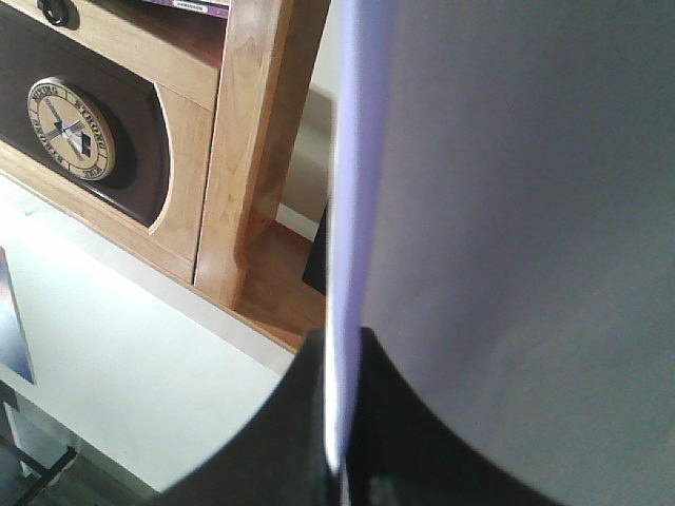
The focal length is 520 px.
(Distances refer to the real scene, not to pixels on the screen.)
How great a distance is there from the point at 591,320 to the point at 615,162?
0.076m

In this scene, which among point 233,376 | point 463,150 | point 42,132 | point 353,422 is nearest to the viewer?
point 353,422

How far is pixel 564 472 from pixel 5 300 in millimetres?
1283

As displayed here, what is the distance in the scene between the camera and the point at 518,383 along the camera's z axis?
0.269 m

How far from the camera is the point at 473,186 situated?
9.99 inches

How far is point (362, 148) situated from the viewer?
0.559ft

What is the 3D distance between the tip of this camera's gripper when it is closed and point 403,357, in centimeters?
11.8

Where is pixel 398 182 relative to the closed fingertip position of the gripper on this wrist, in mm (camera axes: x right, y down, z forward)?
(25, -53, 101)

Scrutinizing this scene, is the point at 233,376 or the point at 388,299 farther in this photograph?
the point at 233,376

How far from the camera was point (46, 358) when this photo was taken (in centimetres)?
130.6

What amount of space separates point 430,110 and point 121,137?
0.595m

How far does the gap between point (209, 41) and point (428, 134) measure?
17.87 inches

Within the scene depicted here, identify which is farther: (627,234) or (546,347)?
(546,347)

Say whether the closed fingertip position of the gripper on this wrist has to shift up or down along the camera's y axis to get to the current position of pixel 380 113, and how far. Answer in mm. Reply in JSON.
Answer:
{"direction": "up", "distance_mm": 77}

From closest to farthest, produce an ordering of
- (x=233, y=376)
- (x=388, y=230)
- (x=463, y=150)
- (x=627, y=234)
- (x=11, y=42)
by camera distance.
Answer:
(x=388, y=230), (x=627, y=234), (x=463, y=150), (x=11, y=42), (x=233, y=376)

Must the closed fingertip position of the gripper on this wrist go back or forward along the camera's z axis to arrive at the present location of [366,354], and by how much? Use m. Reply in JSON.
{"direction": "back", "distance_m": 0.018}

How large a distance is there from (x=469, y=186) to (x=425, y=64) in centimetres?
6.1

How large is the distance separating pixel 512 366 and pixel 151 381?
99.9cm

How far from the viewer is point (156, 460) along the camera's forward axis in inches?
53.02

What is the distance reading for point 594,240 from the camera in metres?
0.240

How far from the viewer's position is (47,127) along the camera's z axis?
76.9cm

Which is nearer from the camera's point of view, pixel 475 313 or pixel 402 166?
pixel 402 166

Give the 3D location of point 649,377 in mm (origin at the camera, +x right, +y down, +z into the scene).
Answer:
(155, 71, 263)

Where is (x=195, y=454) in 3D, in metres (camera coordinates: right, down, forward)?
(-0.328, 0.505, 1.211)

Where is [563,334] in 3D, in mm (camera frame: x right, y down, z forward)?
(114, 50, 267)

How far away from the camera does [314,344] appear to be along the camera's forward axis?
10.6 cm

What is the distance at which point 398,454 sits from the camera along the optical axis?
0.071 metres
